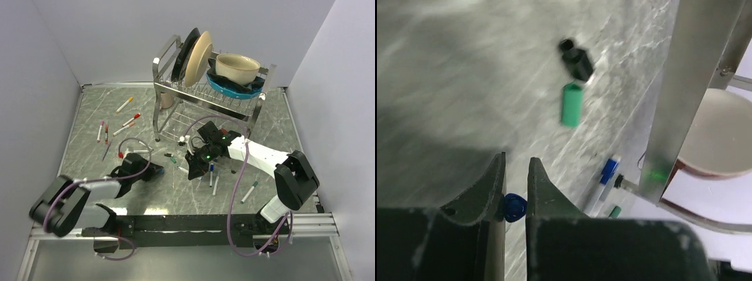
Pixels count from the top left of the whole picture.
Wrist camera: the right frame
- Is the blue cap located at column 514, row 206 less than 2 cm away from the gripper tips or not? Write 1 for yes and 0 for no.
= 0
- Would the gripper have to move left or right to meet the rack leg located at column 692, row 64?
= right
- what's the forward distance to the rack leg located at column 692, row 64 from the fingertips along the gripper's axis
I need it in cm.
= 6.3
